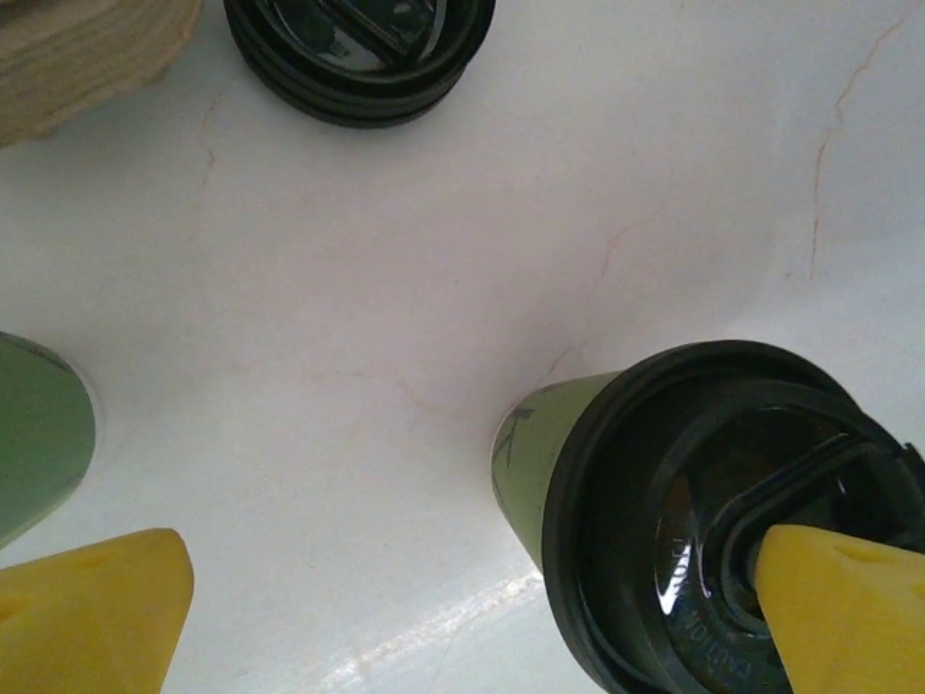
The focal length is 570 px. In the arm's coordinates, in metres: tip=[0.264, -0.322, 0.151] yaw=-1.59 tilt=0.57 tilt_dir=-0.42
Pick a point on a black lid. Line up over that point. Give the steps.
Black lid: pixel (362, 64)
Spot straight below the gripper: (390, 462)
Error right in the picture ≈ -0.013 m
Error up in the picture ≈ 0.142 m
Picture right, in the arm's axes = (cos(yaw), sin(yaw)) = (cos(-1.59), sin(-1.59)) = (-0.019, -1.000)
Picture up, in the arm's axes = (-sin(yaw), cos(yaw)) = (1.000, -0.019)
Move = error right × picture right + error up × picture up = -0.013 × (-0.019, -1.000) + 0.142 × (1.000, -0.019) = (0.142, 0.010) m
Goal = tip + move = (0.264, -0.322) + (0.142, 0.010) = (0.406, -0.312) m
Distance to move = √(0.142² + 0.010²) = 0.142 m
Lined up before moving (within 0.02 m)? 0.142 ≥ 0.02, so no
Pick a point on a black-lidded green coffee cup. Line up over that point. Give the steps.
Black-lidded green coffee cup: pixel (643, 477)
Spot straight below the gripper: (390, 462)
Error right in the picture ≈ 0.037 m
Error up in the picture ≈ 0.011 m, after correcting for the viewing angle (in raw pixels, the point is below the landing spot)
Picture right, in the arm's axes = (cos(yaw), sin(yaw)) = (cos(-1.59), sin(-1.59)) = (-0.019, -1.000)
Picture up, in the arm's axes = (-sin(yaw), cos(yaw)) = (1.000, -0.019)
Move = error right × picture right + error up × picture up = 0.037 × (-0.019, -1.000) + 0.011 × (1.000, -0.019) = (0.010, -0.037) m
Goal = tip + move = (0.264, -0.322) + (0.010, -0.037) = (0.274, -0.359) m
Distance to move = √(0.010² + (-0.037)²) = 0.038 m
Lined up before moving (within 0.02 m)? 0.038 ≥ 0.02, so no
